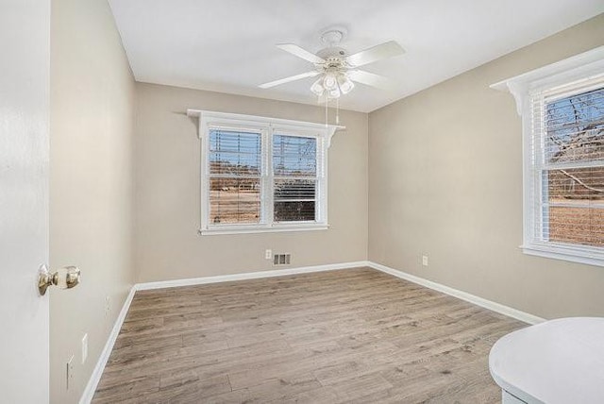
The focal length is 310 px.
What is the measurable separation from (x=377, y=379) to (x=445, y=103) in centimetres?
318

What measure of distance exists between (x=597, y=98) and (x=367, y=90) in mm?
2299

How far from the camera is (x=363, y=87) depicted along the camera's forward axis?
13.0 feet

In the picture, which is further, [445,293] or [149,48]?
[445,293]

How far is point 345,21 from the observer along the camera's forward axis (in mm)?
2498

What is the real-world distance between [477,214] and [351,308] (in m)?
1.72

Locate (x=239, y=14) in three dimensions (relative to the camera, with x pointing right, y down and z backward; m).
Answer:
(-0.50, -1.49, -2.42)

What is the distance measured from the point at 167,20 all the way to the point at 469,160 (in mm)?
3286

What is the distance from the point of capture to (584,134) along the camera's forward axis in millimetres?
2533

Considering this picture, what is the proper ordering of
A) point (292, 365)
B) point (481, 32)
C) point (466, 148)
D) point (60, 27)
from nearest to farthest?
point (60, 27) → point (292, 365) → point (481, 32) → point (466, 148)

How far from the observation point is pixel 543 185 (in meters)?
2.82

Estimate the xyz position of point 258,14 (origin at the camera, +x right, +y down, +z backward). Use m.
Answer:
(-0.35, -1.49, -2.42)

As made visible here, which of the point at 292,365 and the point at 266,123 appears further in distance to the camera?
the point at 266,123

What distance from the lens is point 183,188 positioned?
13.0 ft

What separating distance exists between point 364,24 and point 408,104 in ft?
6.55

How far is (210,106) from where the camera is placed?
4098 mm

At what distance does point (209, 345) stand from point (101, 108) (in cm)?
189

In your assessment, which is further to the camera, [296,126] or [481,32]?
[296,126]

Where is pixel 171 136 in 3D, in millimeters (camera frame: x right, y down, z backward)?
(-1681, -844, -3926)

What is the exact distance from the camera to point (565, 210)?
268cm

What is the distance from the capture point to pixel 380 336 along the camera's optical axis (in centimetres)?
256

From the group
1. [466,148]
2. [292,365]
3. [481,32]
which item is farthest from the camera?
[466,148]

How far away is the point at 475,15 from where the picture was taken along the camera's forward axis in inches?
95.2
